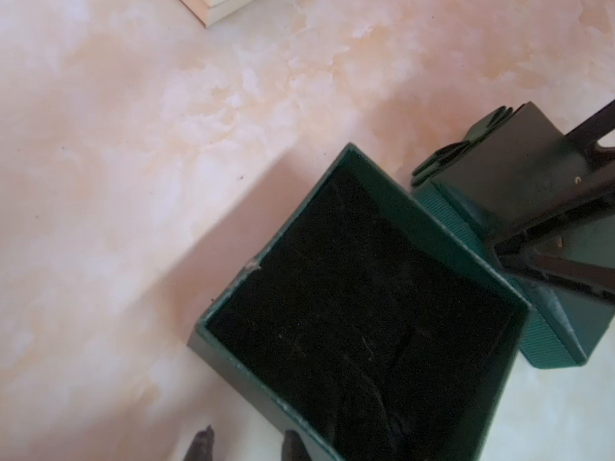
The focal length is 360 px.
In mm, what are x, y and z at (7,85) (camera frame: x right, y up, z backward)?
(-115, 52, -124)

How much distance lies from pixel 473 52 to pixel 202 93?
170 mm

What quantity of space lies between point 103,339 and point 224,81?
11.4cm

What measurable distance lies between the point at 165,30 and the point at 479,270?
16.0 centimetres

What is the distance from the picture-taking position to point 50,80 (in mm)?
131

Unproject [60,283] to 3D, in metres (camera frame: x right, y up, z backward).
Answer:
(-0.081, -0.016, -0.108)

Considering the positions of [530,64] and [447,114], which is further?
[530,64]

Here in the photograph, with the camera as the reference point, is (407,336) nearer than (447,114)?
Yes

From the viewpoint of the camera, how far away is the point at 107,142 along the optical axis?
5.16 inches

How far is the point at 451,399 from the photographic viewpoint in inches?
4.99

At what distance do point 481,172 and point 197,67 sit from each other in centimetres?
12.8

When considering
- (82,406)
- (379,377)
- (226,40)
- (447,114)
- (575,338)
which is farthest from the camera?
(447,114)

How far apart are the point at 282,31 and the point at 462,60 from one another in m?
0.110

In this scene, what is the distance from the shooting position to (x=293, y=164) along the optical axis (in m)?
0.160

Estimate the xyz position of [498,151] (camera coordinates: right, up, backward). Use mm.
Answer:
(78, 31, -170)

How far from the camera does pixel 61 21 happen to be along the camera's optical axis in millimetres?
142

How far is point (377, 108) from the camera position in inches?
7.53

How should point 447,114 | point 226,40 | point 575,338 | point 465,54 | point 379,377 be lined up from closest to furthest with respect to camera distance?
point 379,377 → point 575,338 → point 226,40 → point 447,114 → point 465,54

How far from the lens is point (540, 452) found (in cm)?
15.4

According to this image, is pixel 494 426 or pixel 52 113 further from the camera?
pixel 494 426

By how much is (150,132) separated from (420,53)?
0.521ft

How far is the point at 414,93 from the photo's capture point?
0.205m

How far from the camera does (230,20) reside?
0.581 ft
